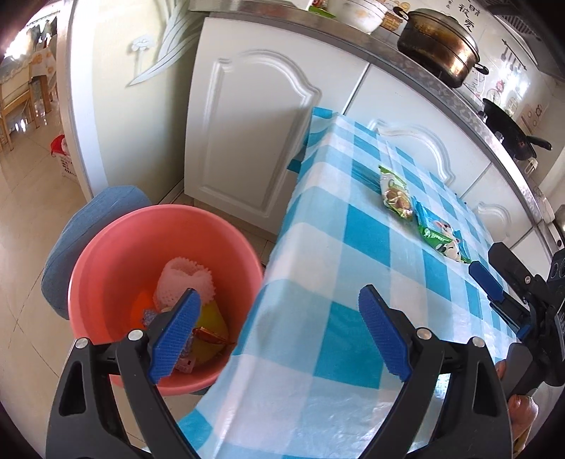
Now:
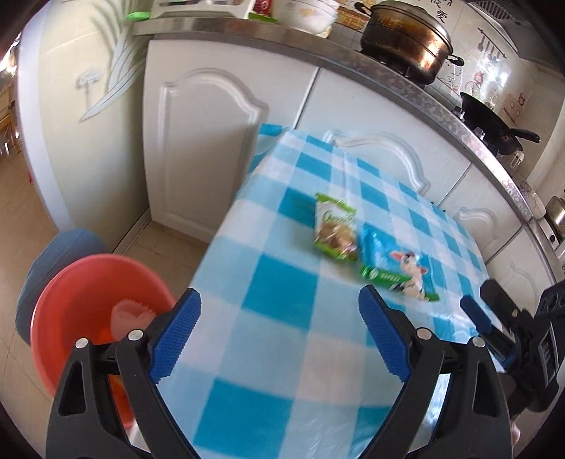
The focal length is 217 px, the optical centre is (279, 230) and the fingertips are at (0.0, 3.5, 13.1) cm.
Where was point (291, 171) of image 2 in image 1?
[351, 147]
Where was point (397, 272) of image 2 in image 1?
[442, 234]
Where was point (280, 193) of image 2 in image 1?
[349, 163]
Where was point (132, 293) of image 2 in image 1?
[191, 248]
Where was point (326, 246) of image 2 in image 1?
[393, 205]
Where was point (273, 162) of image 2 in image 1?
[336, 138]
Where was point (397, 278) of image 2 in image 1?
[443, 238]
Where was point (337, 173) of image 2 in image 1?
[384, 156]
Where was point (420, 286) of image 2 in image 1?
[457, 249]
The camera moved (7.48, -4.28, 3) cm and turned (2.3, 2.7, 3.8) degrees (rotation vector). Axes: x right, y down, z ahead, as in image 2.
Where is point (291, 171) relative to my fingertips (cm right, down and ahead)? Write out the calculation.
In image 1: (351, 147)
Lens distortion: too large to triangulate
Depth by eye ≈ 29.3 cm
Right of the camera ≈ 1.6 cm
Down from the camera ≈ -8.3 cm
From the fingertips = (right, down, depth) - fingertips = (1.6, -8.3, 29.3) - (0.0, 3.5, 13.1) = (1.6, -11.8, 16.2) cm
Between the fingers? no
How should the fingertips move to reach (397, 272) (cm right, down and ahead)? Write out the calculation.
In image 1: (442, 234)
Lens distortion: too large to triangulate
Depth by eye ≈ 20.0 cm
Right of the camera ≈ 12.4 cm
Down from the camera ≈ 4.4 cm
From the fingertips = (right, down, depth) - fingertips = (12.4, 4.4, 20.0) - (0.0, 3.5, 13.1) = (12.4, 0.9, 6.9) cm
Between the fingers? no
